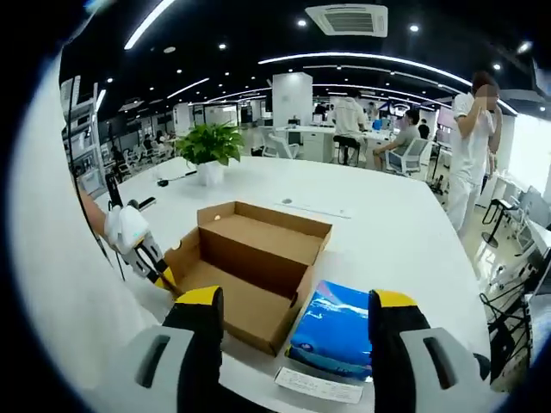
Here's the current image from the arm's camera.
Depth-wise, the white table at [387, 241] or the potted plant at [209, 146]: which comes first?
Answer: The white table, it seems.
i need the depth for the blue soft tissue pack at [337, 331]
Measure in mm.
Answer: 168 millimeters.
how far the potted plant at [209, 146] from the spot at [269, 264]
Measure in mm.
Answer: The distance is about 661 millimeters.
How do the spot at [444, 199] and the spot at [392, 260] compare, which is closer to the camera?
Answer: That's the spot at [392, 260].
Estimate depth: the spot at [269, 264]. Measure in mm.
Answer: I'd say 340 millimeters.
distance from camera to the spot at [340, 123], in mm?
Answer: I'd estimate 2378 millimeters.
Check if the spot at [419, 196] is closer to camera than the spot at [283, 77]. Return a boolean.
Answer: True
